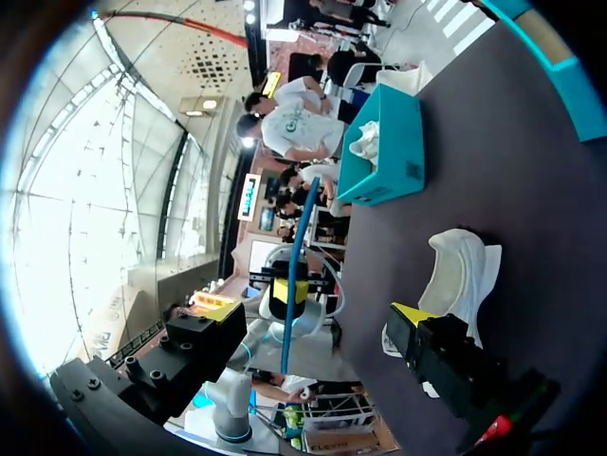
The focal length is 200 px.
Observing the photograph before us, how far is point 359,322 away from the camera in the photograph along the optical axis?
2.280ft

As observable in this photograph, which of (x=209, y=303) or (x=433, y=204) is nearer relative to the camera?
(x=433, y=204)

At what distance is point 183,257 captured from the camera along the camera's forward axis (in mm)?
5626

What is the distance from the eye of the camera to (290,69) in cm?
461.8

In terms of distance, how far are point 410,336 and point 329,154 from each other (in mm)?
1542

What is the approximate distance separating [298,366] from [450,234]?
0.988 m

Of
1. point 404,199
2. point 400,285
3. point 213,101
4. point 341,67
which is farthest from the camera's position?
point 213,101

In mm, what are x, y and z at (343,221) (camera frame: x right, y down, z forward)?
(376, -170, 2832)

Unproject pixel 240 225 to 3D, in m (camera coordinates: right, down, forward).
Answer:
(-2.955, -0.313, 7.277)

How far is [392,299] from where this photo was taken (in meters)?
0.518

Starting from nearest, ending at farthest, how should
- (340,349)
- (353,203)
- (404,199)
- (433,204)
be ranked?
(433,204), (404,199), (340,349), (353,203)

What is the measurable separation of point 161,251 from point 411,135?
257.42 inches

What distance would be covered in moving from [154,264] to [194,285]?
179.1 centimetres

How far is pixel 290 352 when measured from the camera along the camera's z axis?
0.899m

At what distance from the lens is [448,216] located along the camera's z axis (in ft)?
1.159

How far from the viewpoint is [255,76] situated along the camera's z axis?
15.477ft

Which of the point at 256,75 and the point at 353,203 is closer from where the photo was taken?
the point at 353,203

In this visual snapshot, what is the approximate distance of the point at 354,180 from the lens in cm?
78.8

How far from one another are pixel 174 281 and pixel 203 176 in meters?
3.637

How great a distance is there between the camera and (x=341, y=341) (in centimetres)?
83.0

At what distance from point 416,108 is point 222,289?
6797 mm

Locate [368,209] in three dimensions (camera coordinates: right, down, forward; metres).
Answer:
(0.210, -0.100, 0.801)

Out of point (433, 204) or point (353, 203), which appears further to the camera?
point (353, 203)
